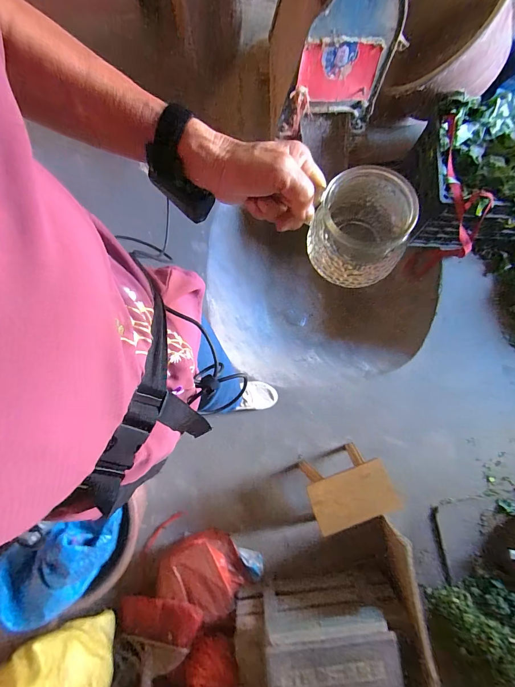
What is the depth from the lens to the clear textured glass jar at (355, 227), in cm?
29.9
